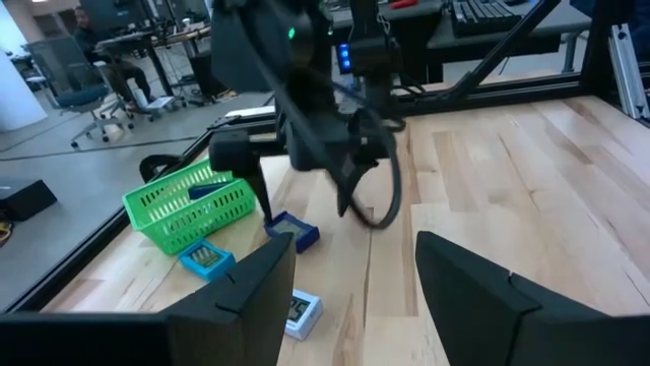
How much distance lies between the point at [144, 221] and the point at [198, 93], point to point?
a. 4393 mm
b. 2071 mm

a

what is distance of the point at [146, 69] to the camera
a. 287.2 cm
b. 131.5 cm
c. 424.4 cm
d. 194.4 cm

c

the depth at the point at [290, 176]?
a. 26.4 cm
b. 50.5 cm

b

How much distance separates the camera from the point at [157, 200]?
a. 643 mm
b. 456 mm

b

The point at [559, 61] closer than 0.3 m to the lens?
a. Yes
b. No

b

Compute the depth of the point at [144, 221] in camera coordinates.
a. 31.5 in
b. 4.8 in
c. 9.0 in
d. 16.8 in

d

